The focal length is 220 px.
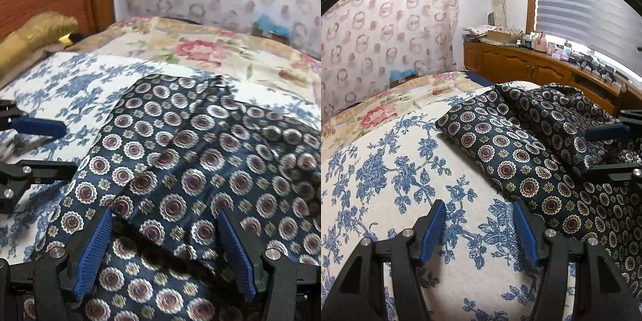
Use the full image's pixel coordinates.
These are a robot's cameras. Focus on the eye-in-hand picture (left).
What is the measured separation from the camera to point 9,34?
0.663 m

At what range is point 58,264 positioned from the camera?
0.224ft

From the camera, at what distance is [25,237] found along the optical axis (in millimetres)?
146

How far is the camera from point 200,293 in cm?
10.8

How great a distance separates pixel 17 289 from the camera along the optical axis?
59mm

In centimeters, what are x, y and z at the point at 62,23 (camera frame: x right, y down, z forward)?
(-19.1, -26.3, 32.9)

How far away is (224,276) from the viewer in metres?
0.109

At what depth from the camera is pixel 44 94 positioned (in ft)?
0.883

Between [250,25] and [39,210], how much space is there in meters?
1.960

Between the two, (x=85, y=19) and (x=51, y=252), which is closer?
(x=51, y=252)

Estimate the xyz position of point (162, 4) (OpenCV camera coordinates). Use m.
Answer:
(0.011, -1.448, 1.649)

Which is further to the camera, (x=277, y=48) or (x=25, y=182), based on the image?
(x=277, y=48)

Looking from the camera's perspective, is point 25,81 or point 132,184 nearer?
point 132,184

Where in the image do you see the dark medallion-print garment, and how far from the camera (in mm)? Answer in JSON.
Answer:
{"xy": [205, 168], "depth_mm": 144}

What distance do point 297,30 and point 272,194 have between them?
1879 mm

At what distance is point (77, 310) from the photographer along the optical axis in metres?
0.101

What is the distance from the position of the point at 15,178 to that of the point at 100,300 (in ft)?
0.320

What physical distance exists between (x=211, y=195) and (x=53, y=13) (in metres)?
0.473
